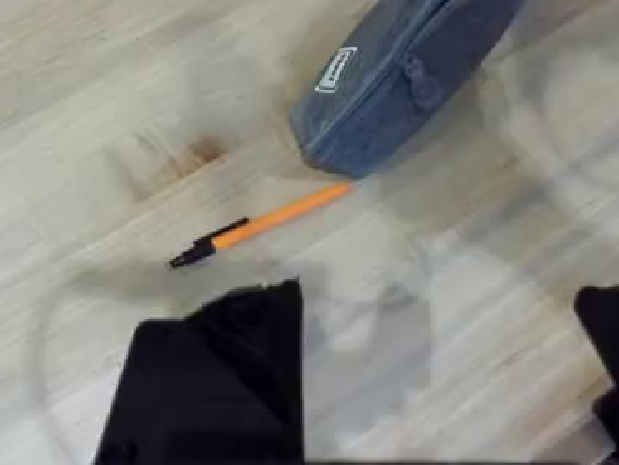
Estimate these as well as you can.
| the spot at (x=543, y=311) z distance from camera | 48.3 cm |
| estimated depth of the bag at pixel (x=417, y=53) | 39.0 cm |
| depth of the spot at (x=173, y=228) | 43.6 cm |
| sensor-to-spot at (x=457, y=316) distance | 46.9 cm |
| sensor-to-spot at (x=206, y=165) distance | 44.7 cm |
| est. distance the bag at pixel (x=417, y=53) to the spot at (x=98, y=35) | 23.0 cm |
